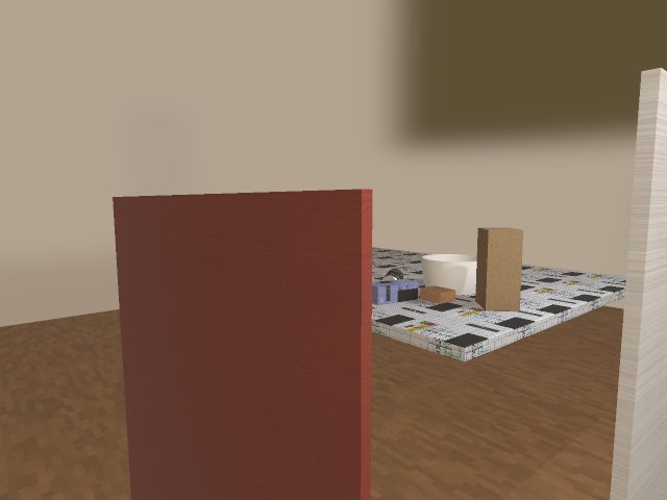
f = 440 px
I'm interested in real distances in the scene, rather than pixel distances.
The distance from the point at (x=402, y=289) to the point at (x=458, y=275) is 7.0 in.
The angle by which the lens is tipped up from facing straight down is 83°.
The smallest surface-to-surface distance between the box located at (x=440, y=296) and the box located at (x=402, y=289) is 0.4 in.
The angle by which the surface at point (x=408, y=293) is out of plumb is 0°.
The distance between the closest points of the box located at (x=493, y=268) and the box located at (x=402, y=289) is 5.8 in.
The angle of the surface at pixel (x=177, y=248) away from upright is 0°.
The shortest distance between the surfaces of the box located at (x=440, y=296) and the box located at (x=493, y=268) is 2.0 in.
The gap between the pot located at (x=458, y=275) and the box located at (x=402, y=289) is 3.3 in.
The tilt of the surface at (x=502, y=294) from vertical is 0°.
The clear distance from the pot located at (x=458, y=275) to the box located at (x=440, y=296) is 1.2 in.
